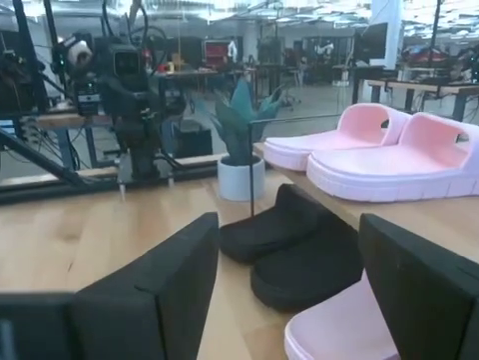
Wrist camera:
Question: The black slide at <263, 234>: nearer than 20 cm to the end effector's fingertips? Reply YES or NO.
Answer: NO

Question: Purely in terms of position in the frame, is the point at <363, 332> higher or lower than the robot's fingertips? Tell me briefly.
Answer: The point at <363, 332> is lower in the frame.

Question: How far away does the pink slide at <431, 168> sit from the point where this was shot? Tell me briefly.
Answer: About 28.8 cm.

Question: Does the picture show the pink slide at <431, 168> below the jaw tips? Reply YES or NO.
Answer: NO.

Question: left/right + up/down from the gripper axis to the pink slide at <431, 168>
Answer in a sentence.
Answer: Move the gripper 15.1 cm right and 3.7 cm down.

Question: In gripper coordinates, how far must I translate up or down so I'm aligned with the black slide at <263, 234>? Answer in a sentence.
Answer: It's 19.0 cm down.

